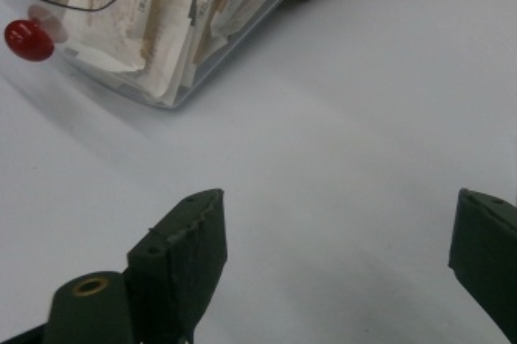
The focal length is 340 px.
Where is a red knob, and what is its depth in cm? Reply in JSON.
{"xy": [28, 41], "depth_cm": 14.8}
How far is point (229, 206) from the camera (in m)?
0.145
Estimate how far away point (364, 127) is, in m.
0.169
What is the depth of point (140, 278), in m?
0.064
